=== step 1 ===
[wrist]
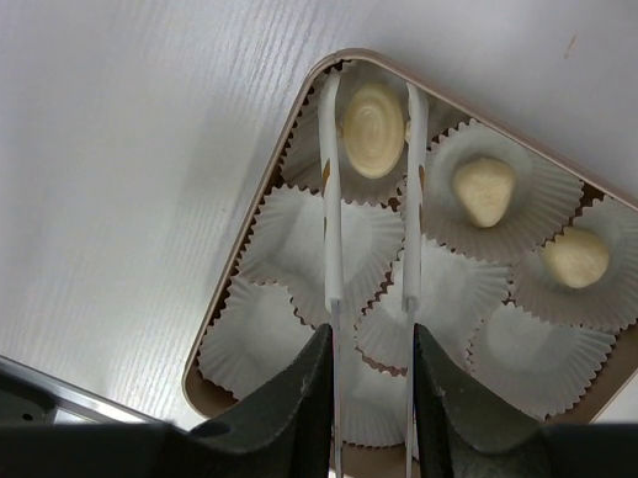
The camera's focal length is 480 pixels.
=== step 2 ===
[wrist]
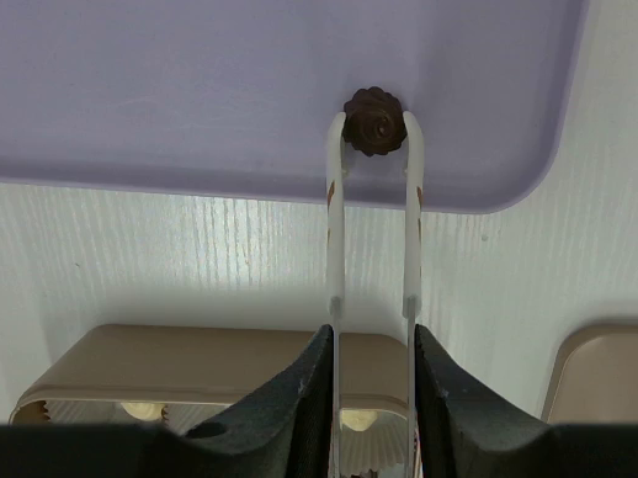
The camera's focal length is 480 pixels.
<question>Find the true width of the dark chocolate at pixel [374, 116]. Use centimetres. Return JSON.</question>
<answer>{"estimate_cm": 2.5}</answer>
